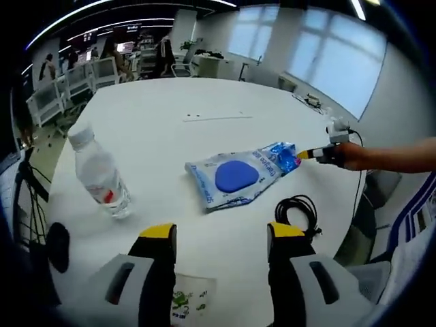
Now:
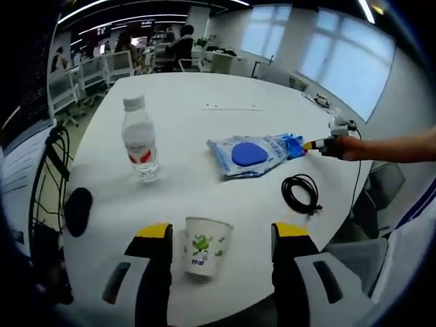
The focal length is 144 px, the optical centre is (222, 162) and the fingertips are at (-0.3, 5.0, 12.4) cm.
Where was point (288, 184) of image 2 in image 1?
[283, 207]
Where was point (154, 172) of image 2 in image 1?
[126, 205]
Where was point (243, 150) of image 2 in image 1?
[229, 172]
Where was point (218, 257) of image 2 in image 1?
[204, 297]
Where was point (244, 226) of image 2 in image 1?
[233, 260]
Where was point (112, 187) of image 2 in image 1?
[87, 223]
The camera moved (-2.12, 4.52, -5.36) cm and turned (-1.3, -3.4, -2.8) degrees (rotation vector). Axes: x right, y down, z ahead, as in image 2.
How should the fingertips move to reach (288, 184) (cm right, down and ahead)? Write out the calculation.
In image 1: (283, 207)
Lens distortion: too large to triangulate
Estimated depth ≈ 32.9 cm
Right of the camera ≈ 16.4 cm
Down from the camera ≈ 5.4 cm
Offset = (right, down, depth) − fingertips = (16.4, 5.4, 32.9) − (-0.3, 5.0, 12.4) = (16.7, 0.4, 20.5) cm
Would the fingertips close on that exact spot? no
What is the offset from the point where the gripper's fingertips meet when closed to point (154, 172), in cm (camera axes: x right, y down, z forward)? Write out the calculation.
In image 1: (126, 205)
Lens distortion: too large to triangulate
Estimated depth ≈ 25.2 cm
Right of the camera ≈ -12.9 cm
Down from the camera ≈ 1.8 cm
Offset = (right, down, depth) − fingertips = (-12.9, 1.8, 25.2) − (-0.3, 5.0, 12.4) = (-12.6, -3.2, 12.8) cm
Would the fingertips close on that exact spot? no
